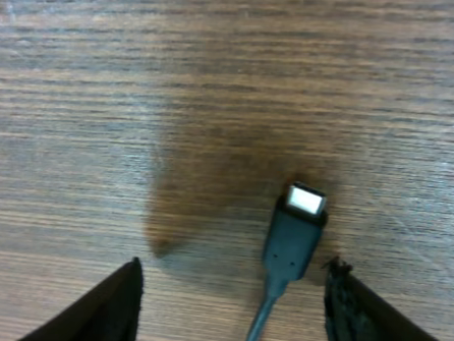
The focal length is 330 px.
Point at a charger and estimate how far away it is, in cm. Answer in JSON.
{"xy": [300, 218], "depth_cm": 8.0}
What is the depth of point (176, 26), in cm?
6.1
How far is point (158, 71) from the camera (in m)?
0.067
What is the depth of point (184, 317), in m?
0.122
